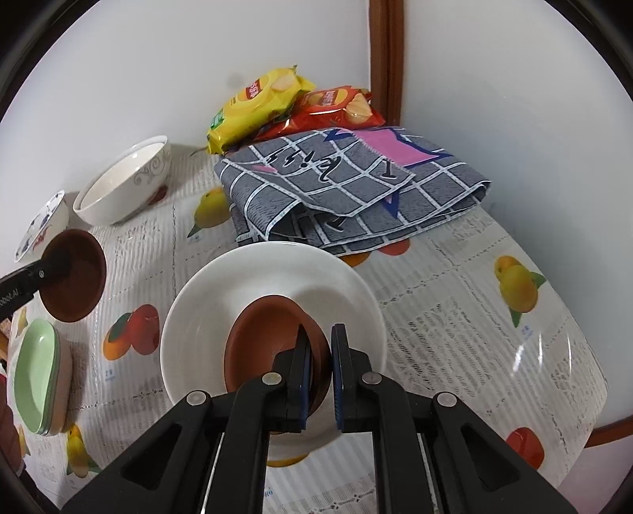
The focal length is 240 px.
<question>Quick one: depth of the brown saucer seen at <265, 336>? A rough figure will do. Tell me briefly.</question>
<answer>About 0.13 meters.</answer>
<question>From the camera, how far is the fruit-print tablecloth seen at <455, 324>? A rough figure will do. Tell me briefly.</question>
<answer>0.17 meters from the camera.</answer>
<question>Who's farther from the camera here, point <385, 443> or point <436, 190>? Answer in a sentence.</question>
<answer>I think point <436, 190>.</answer>
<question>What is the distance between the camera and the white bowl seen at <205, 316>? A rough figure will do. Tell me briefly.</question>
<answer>Close to 0.14 meters.</answer>
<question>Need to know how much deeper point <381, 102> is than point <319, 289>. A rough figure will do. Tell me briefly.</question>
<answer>0.30 meters more distance.</answer>
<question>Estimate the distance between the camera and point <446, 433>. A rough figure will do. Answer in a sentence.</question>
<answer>Its depth is about 0.05 meters.</answer>
